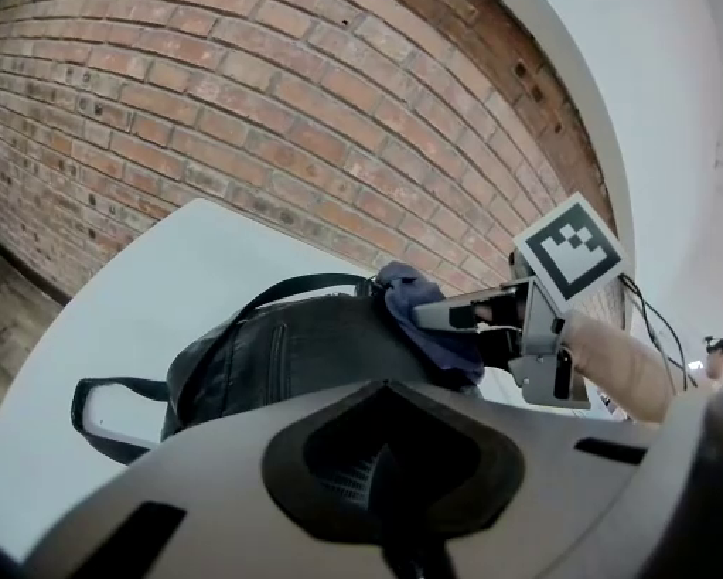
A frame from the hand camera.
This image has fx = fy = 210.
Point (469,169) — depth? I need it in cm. 42.1 cm
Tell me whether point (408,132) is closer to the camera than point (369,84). nope
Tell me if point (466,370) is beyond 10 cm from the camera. yep
